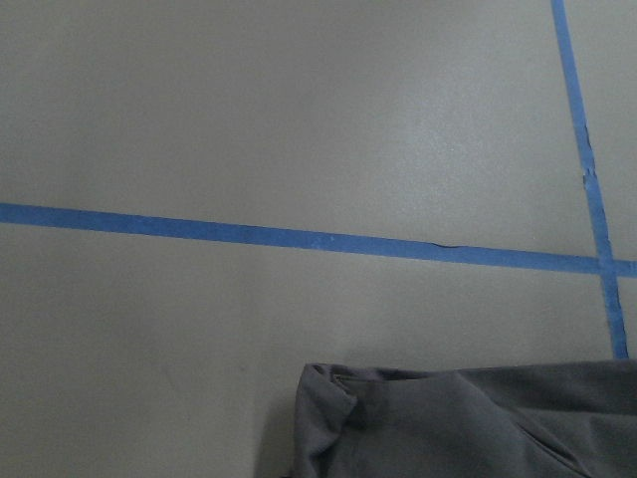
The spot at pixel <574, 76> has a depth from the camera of 12.2 inches.
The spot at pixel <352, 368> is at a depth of 8.9 inches.
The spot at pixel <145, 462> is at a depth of 8.0 inches.
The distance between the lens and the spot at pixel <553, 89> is 12.0 inches.
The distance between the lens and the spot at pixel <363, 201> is 10.1 inches.
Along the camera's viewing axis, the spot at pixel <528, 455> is 8.7 inches out.
